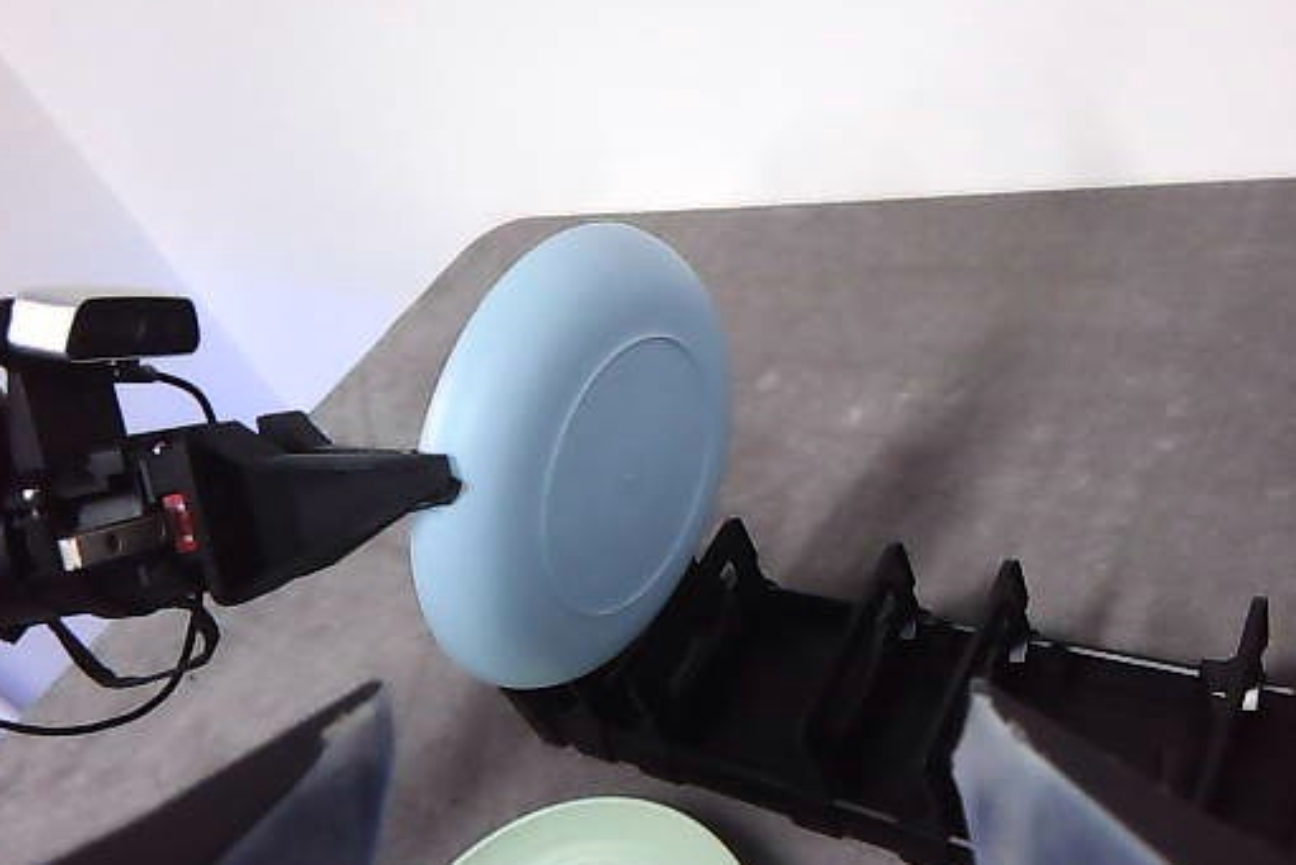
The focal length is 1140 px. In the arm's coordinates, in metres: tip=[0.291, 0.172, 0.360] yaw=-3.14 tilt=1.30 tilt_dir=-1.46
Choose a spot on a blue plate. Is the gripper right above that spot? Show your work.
Blue plate: at (587, 447)
Going straight down, the gripper lands: below the picture
Gap right in the picture ~ -0.084 m
Gap up in the picture ~ 0.262 m
Picture right, in the arm's axes = (cos(yaw), sin(yaw)) = (cos(-3.14), sin(-3.14)) = (-1.000, -0.002)
Picture up, in the arm's axes = (-sin(yaw), cos(yaw)) = (0.002, -1.000)
Move = gap right * picture right + gap up * picture up = -0.084 * (-1.000, -0.002) + 0.262 * (0.002, -1.000) = (0.085, -0.262) m
New position = tip + move = (0.291, 0.172) + (0.085, -0.262) = (0.376, -0.090) m
Length of the move = sqrt(0.085**2 + (-0.262)**2) = 0.275 m
Lined up (within 0.02 m)? 0.275 >= 0.02, so no
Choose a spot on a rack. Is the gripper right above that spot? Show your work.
Rack: at (863, 698)
Going straight down, the gripper lands: below the picture
Gap right in the picture ~ -0.018 m
Gap up in the picture ~ 0.267 m
Picture right, in the arm's axes = (cos(yaw), sin(yaw)) = (cos(-3.14), sin(-3.14)) = (-1.000, -0.002)
Picture up, in the arm's axes = (-sin(yaw), cos(yaw)) = (0.002, -1.000)
Move = gap right * picture right + gap up * picture up = -0.018 * (-1.000, -0.002) + 0.267 * (0.002, -1.000) = (0.019, -0.267) m
New position = tip + move = (0.291, 0.172) + (0.019, -0.267) = (0.310, -0.095) m
Length of the move = sqrt(0.019**2 + (-0.267)**2) = 0.268 m
Lined up (within 0.02 m)? 0.268 >= 0.02, so no
